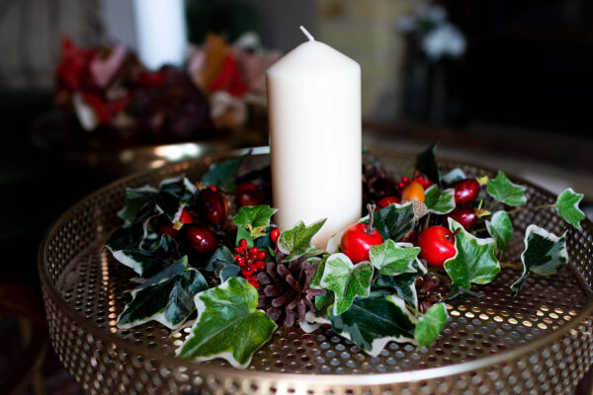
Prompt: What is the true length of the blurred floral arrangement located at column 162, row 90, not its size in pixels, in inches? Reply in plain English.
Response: About 10 inches, I think.

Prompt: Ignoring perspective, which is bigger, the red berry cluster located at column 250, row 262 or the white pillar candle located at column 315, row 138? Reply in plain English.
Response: The white pillar candle comes out bigger.

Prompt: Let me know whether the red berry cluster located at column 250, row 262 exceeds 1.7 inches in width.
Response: no

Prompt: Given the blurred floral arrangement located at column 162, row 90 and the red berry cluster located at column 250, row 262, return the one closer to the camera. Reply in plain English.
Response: The red berry cluster is in front.

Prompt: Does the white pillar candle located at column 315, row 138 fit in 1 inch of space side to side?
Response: no

